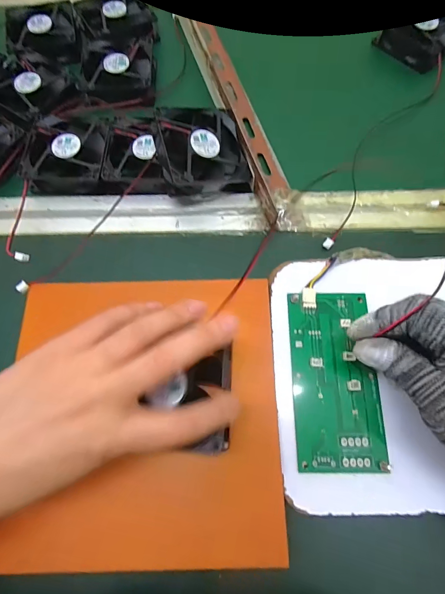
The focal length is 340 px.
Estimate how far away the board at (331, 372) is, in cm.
26.1
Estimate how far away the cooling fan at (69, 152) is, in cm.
34.2
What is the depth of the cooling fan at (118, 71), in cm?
38.4
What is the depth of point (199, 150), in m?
0.312
